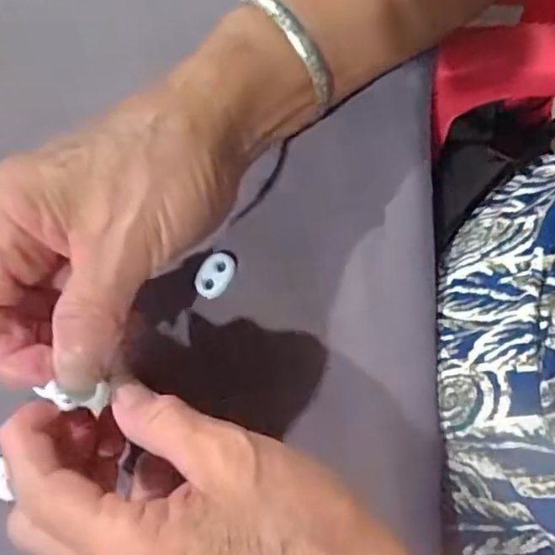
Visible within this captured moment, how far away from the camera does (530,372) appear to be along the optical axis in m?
0.25

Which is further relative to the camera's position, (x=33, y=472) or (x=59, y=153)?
(x=59, y=153)

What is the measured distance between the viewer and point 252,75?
251 mm

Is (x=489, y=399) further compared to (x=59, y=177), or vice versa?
(x=489, y=399)

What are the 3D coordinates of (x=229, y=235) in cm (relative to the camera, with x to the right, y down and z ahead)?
(-2.2, -1.9, 30.8)

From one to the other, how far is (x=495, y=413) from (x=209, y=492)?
0.467ft

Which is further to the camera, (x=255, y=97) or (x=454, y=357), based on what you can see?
(x=454, y=357)

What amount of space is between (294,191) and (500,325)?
0.12 m

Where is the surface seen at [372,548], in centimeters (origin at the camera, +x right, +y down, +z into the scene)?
(3.1, 9.0, 18.6)

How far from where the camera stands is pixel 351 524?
187mm

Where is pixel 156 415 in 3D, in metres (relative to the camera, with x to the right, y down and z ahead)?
(-0.042, 0.049, 0.212)

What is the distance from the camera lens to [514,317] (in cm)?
26.5

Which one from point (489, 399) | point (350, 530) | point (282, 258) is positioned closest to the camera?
point (350, 530)

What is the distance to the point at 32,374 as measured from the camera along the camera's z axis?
0.725ft

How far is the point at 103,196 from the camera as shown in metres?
0.22

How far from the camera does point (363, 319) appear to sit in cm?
29.7

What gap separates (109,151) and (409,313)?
15.9 cm

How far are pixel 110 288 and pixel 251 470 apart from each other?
0.08 metres

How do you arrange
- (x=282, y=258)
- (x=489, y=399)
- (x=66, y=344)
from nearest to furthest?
(x=66, y=344), (x=489, y=399), (x=282, y=258)

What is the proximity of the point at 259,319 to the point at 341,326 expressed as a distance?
40 mm

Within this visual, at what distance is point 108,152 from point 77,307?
0.176 feet

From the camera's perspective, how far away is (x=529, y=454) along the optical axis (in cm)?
24.6

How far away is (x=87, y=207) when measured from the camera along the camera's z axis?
0.22 metres
